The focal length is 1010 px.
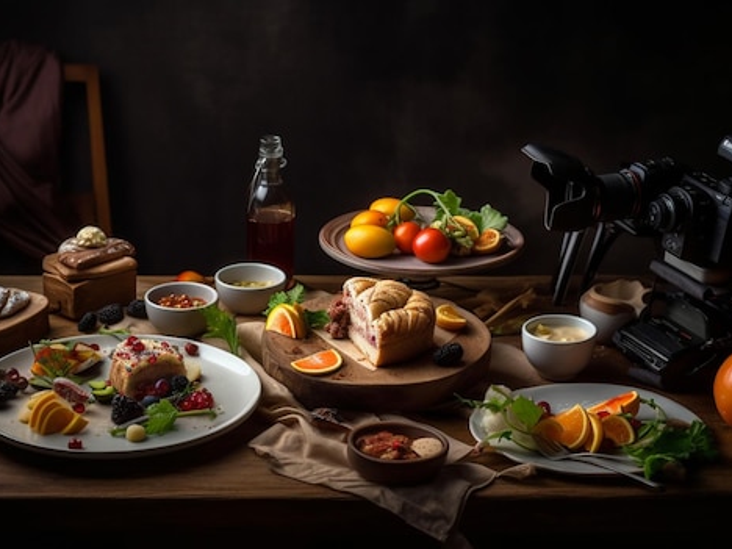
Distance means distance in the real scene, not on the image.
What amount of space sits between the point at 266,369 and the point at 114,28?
1657mm

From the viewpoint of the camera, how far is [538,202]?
146 inches

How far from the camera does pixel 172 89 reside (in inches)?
136

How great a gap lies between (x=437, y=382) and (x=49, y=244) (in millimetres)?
1831

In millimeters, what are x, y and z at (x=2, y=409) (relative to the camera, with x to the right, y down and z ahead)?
(-725, 268, 1985)

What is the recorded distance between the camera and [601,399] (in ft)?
7.03

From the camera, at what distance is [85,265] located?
2.44 m

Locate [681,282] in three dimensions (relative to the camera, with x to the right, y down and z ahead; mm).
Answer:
(690, 17, 2233)

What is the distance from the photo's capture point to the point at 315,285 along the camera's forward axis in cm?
277

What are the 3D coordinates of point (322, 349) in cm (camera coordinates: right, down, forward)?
(-9, 16, 221)

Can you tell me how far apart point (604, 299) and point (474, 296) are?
1.29 feet

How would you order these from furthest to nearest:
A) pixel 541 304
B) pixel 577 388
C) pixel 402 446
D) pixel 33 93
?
pixel 33 93 → pixel 541 304 → pixel 577 388 → pixel 402 446

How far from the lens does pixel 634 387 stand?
7.29ft

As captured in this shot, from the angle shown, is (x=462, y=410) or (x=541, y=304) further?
(x=541, y=304)

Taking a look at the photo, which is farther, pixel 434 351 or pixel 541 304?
pixel 541 304

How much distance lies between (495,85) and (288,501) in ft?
6.90

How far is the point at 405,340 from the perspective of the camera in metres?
2.11

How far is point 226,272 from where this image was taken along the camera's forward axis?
8.49ft

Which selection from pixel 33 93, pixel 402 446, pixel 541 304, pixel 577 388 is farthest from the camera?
pixel 33 93

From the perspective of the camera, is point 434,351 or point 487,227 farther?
point 487,227

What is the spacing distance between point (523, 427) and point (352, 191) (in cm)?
186

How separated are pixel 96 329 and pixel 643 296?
1.32 meters

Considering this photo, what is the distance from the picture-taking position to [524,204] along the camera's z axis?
3705 mm
